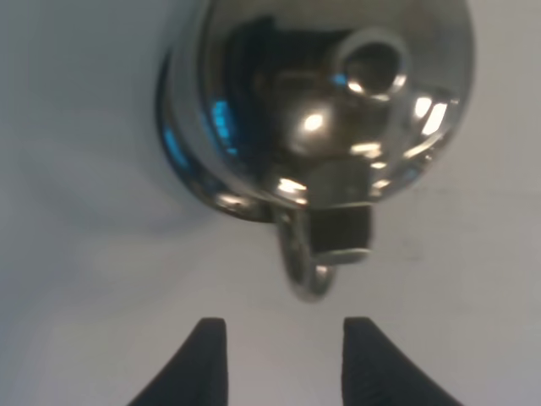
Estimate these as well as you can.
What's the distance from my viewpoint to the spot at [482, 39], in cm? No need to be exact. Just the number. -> 23
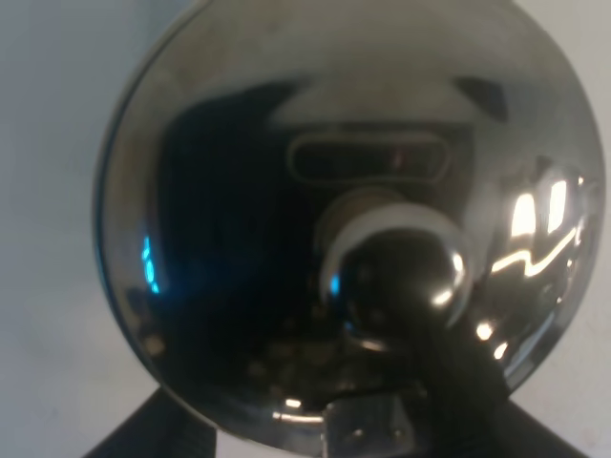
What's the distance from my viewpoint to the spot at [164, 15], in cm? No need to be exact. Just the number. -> 17
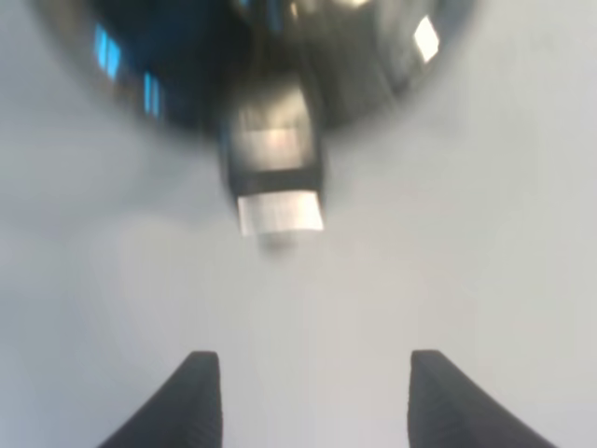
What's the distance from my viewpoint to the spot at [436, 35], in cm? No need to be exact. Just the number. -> 20
